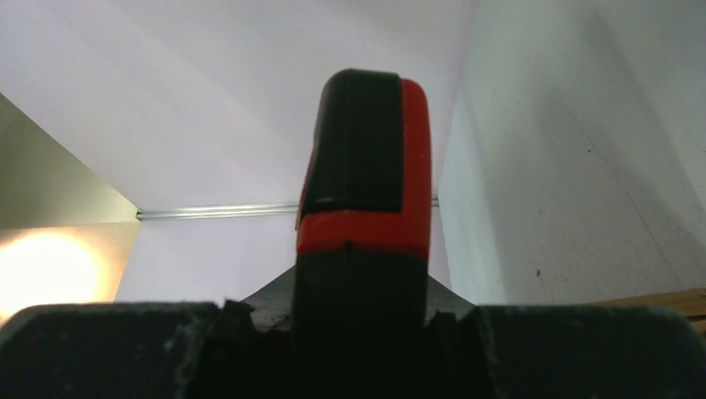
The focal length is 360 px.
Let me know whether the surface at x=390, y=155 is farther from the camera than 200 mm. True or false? False.
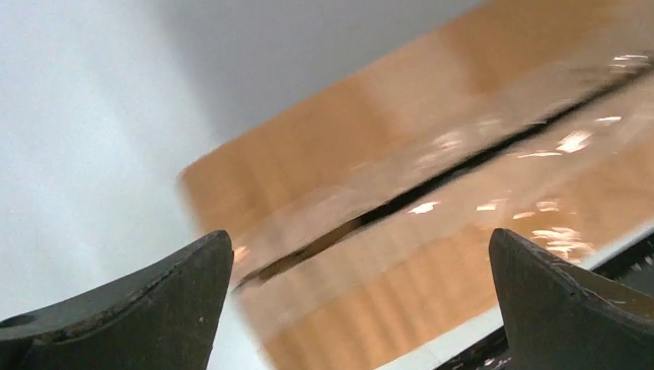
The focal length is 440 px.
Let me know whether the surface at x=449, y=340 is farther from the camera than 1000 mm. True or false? False.
